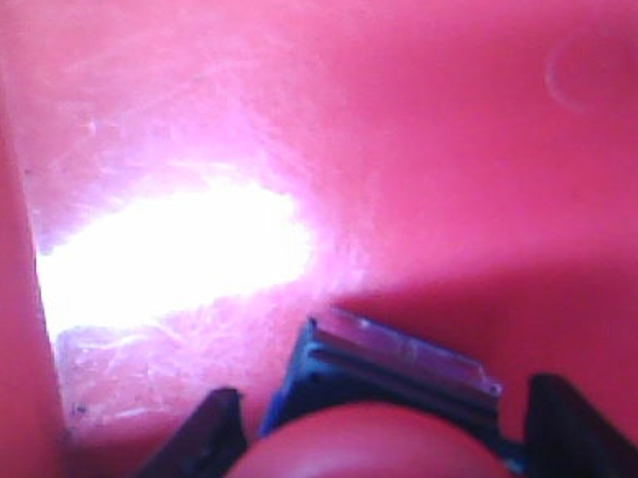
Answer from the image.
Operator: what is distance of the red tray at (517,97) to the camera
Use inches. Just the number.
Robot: 6.1
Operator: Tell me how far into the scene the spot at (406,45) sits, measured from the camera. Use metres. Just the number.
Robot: 0.156
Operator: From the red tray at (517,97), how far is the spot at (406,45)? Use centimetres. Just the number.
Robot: 2.4
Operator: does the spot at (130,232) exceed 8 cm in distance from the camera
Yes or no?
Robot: Yes.
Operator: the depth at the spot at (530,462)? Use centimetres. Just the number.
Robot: 11.5
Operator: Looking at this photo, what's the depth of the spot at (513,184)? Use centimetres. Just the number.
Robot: 15.6
